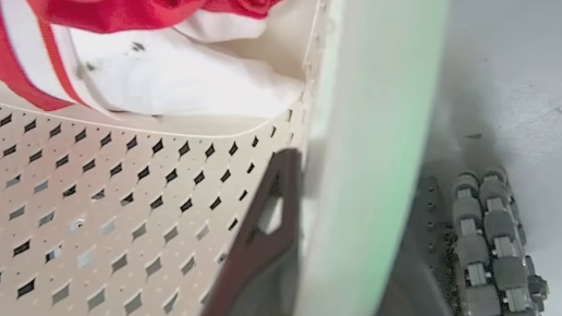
- how far away is the surface at (160, 131) from the camera in this shot
Measure in millimetres. A rough figure will do. Number only.
= 250
- Say the depth of the surface at (551, 260). Measure in millimetres. A rough figure will do. Number only.
= 525
- What's the as-the-crow-flies distance from the surface at (160, 131) to the surface at (551, 260) in millimetres? A rough figure will do. Number only.
= 441
